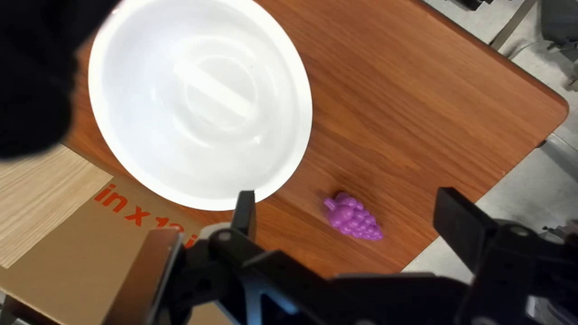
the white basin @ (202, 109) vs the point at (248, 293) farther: the white basin @ (202, 109)
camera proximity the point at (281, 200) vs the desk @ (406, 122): the desk @ (406, 122)
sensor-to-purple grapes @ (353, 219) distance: 36.5 cm
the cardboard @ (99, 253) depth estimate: 36.6 cm
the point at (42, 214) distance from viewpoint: 37.1 cm
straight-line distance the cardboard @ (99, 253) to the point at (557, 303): 39.7 cm
